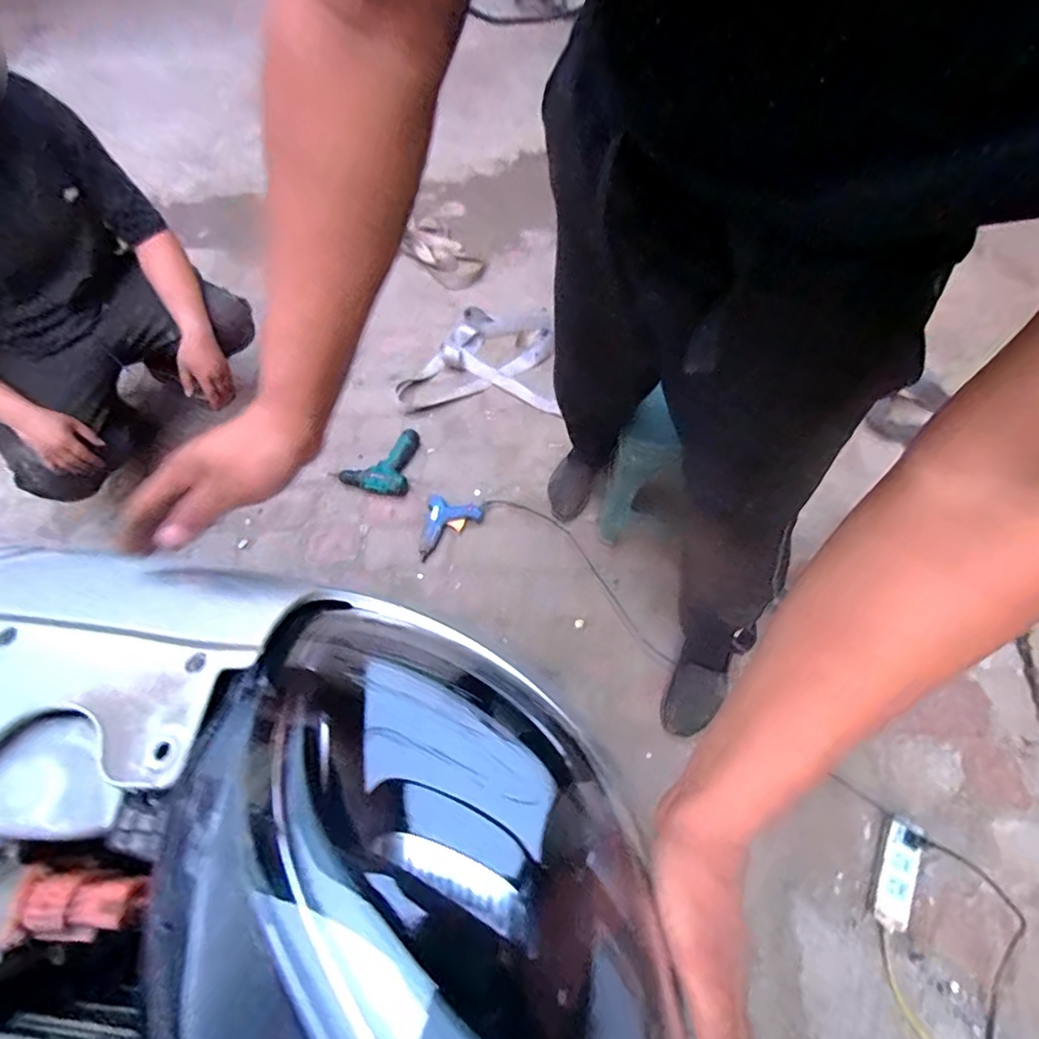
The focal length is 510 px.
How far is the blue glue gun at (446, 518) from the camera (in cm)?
124.6
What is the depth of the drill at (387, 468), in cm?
134.5
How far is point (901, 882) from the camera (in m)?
0.883
